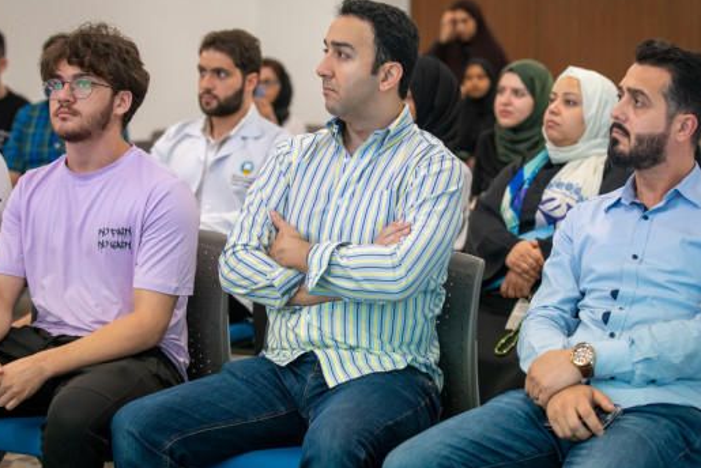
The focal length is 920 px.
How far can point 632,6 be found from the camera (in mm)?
7107

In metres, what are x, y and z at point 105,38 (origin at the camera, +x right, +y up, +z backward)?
(-0.65, 0.52, -2.46)

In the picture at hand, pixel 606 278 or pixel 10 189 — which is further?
pixel 10 189

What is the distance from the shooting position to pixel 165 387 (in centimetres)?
228

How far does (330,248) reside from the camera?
2047 millimetres

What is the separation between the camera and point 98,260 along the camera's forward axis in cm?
234

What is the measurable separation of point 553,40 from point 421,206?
5.69 meters

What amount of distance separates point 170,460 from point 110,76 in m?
1.05

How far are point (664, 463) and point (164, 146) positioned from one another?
2646 mm

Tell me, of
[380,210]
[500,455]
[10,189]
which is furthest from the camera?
[10,189]

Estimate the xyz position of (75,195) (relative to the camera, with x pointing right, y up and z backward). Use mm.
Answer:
(-710, 100, -2398)

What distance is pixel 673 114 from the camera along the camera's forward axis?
2.07m

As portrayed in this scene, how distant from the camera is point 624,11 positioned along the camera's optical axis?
23.4 ft

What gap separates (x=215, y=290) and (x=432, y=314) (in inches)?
23.2

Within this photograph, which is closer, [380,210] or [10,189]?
[380,210]

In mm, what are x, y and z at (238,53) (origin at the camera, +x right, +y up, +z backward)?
(-476, 769, -3934)

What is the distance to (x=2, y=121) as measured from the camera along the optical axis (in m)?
5.27

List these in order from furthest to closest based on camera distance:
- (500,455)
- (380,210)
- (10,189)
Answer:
(10,189), (380,210), (500,455)

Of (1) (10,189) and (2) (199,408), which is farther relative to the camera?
(1) (10,189)

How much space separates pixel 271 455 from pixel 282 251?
465 mm

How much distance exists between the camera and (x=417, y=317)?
213 cm

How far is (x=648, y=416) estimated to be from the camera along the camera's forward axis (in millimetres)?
1839

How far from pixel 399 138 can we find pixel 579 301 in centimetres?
58
